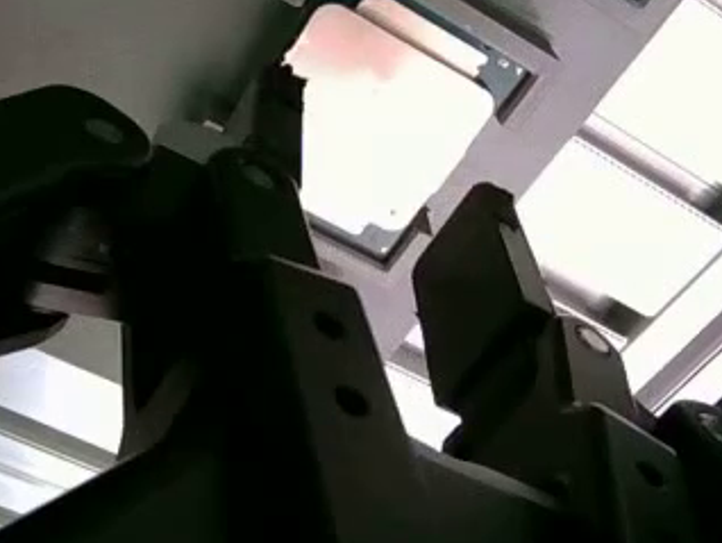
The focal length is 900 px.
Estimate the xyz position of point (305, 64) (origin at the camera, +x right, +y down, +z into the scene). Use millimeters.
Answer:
(-11, -41, 177)

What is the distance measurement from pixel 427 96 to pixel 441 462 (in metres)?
0.107

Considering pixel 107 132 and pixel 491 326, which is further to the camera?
pixel 491 326

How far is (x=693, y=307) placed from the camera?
0.244m

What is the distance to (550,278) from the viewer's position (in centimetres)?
23.5

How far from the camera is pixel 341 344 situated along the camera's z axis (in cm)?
8.8

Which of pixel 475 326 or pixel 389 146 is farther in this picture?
pixel 389 146

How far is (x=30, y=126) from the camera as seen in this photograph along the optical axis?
0.339ft

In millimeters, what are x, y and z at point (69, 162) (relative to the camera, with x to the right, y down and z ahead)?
(-34, -13, 102)

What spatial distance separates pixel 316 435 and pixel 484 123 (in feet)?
0.453

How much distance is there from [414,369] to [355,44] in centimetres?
10.5

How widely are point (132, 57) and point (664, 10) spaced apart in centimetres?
11.2

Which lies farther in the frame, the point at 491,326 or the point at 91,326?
the point at 91,326

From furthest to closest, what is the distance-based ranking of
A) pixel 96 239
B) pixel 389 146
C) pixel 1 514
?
1. pixel 1 514
2. pixel 389 146
3. pixel 96 239

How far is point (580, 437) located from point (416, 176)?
0.099 meters

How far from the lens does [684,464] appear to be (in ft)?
0.377

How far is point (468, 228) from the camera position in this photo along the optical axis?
156 millimetres

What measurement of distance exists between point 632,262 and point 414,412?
0.073 metres

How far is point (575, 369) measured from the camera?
120 millimetres

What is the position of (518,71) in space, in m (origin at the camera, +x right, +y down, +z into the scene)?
(0.032, -0.041, 0.185)

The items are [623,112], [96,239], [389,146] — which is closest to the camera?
[96,239]

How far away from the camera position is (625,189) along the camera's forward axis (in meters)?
0.221

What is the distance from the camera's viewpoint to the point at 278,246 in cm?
10.4
